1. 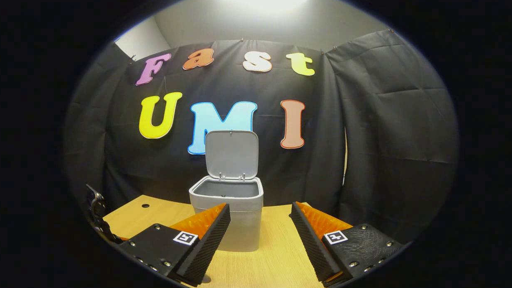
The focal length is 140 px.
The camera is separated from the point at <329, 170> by 68.8 cm.
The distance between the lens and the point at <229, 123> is 62.5 cm.
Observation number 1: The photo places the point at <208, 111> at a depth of 61.9 cm.
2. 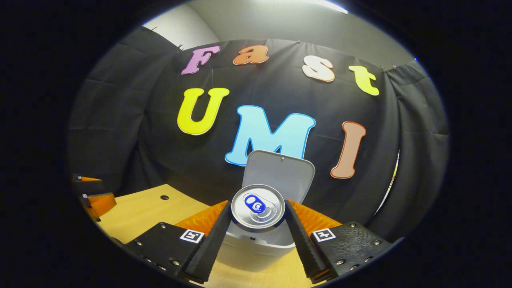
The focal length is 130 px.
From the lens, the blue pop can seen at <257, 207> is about 12.4 cm away.
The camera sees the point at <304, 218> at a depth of 9.5 cm.
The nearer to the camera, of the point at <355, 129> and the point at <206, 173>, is the point at <355, 129>.
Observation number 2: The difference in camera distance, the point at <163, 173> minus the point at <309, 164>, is 36.4 cm.
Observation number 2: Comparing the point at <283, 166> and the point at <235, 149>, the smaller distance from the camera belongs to the point at <283, 166>.
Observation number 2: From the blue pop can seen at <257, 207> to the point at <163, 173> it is 83.9 cm.
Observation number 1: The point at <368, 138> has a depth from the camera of 50.2 cm.
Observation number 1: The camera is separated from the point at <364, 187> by 49.0 cm.
